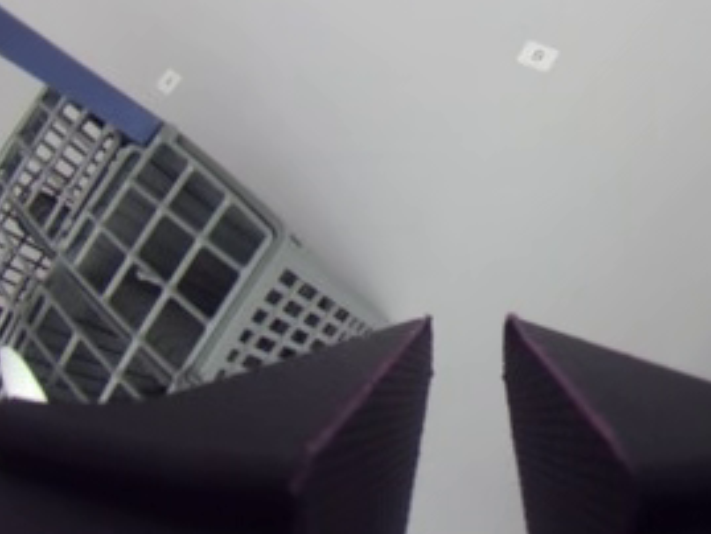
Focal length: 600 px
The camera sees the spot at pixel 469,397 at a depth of 248 millimeters.
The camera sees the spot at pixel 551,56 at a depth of 281 millimeters.
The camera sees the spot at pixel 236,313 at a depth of 162 millimeters.
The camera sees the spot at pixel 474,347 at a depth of 253 millimeters.
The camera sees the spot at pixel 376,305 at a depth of 274 millimeters.
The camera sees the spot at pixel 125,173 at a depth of 188 millimeters.
